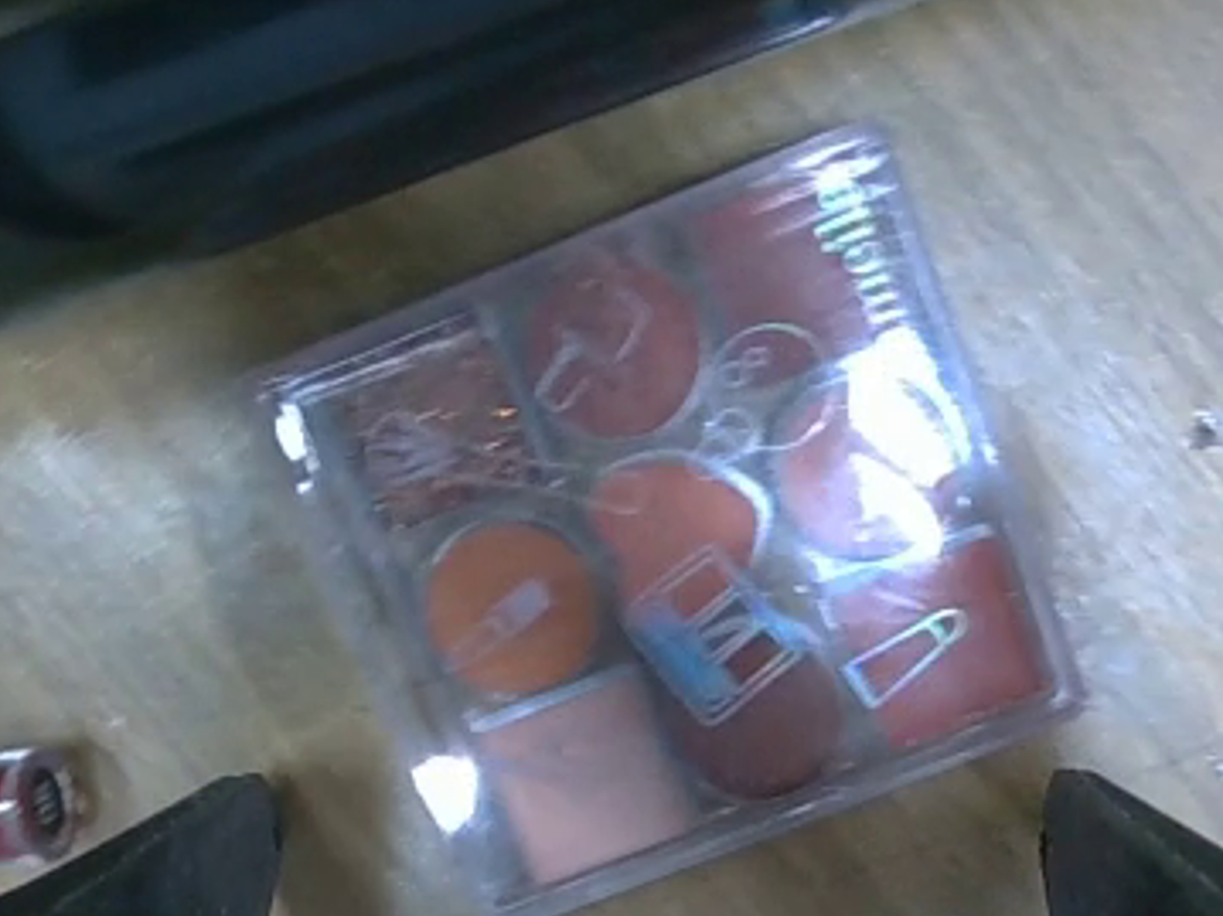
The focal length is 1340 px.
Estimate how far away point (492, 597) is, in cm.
14.9
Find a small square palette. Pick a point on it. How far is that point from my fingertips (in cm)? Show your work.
Where the fingertips would meet: pixel (652, 807), depth ≈ 14.9 cm
Small square palette: pixel (655, 495), depth ≈ 14.6 cm
Ahead = object depth - fingertip depth = 14.6 - 14.9 = -0.3 cm
Right of the fingertips ≈ 0.0 cm
Down from the fingertips ≈ -3.4 cm
Straight-line distance = sqrt(ahead^2 + right^2 + down^2) = sqrt((-0.3)^2 + 0.0^2 + (-3.4)^2) = 3.4 cm
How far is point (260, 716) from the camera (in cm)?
15.2
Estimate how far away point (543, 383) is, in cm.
14.4
